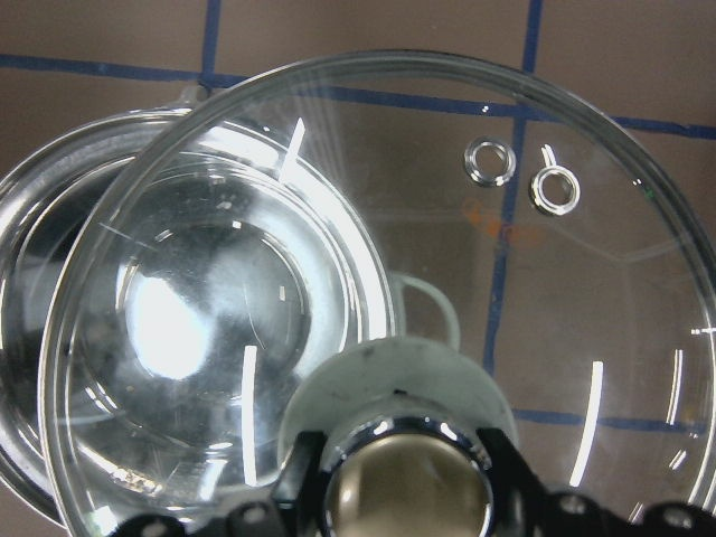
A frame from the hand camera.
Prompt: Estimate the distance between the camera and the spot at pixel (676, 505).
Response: 10.6 centimetres

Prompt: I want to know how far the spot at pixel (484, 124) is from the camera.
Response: 39.7 centimetres

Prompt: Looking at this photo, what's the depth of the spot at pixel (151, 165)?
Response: 17.5 centimetres

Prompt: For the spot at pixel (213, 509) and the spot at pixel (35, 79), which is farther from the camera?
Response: The spot at pixel (35, 79)

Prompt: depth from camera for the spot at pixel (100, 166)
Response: 28.0 centimetres

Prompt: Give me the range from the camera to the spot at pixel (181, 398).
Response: 25.3 centimetres

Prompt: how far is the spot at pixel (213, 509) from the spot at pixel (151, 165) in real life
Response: 14.6 centimetres

